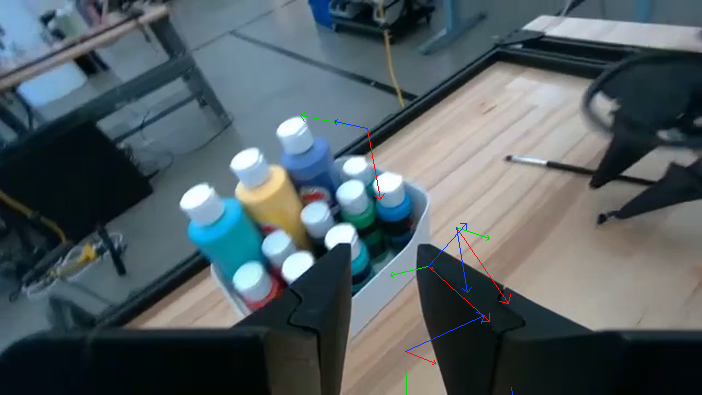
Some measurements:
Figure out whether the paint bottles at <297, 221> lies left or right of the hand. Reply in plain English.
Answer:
Left, judging by the image.
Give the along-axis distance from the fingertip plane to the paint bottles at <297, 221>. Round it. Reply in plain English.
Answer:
Looks like 21cm.
